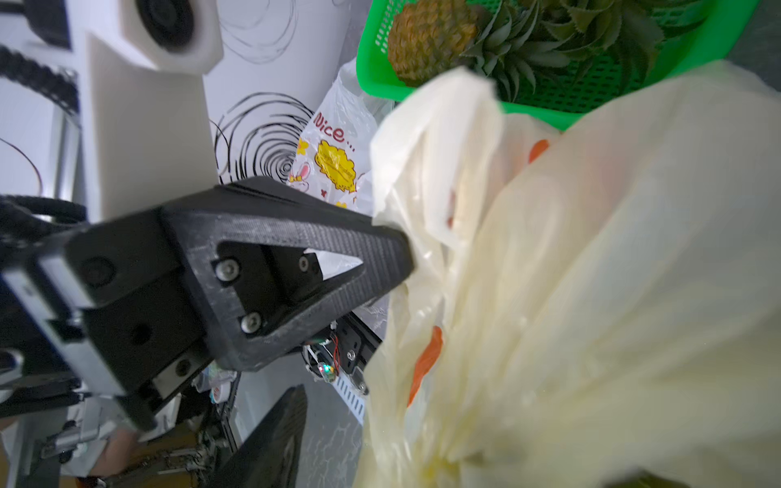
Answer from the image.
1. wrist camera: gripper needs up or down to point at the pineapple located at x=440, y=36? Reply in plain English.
From the wrist cam's viewpoint, getting the tool on the pineapple located at x=440, y=36 means going up.
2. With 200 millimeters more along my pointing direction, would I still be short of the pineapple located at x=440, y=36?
yep
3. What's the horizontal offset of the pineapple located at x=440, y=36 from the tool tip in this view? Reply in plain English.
For the fingers to line up with the pineapple located at x=440, y=36, the hand should shift 61 millimeters right.
